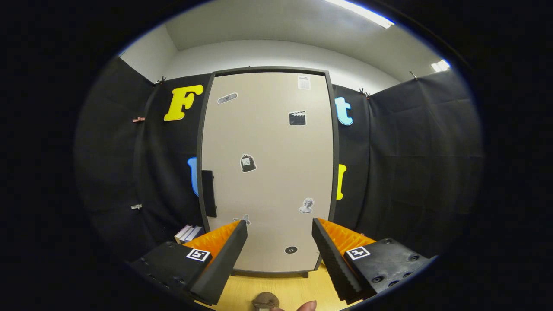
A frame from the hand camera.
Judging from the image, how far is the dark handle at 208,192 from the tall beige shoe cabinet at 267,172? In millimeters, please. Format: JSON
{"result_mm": 196}
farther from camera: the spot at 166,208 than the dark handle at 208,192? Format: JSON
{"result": true}
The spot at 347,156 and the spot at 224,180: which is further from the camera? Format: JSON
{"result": "spot at 347,156"}
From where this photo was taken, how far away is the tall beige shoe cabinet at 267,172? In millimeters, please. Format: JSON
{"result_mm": 387}
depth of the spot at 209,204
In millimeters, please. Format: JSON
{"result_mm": 382}
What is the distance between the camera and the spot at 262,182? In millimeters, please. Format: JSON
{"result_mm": 388}
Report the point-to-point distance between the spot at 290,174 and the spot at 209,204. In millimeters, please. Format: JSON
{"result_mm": 271}
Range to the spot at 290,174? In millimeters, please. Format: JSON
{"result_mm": 388}
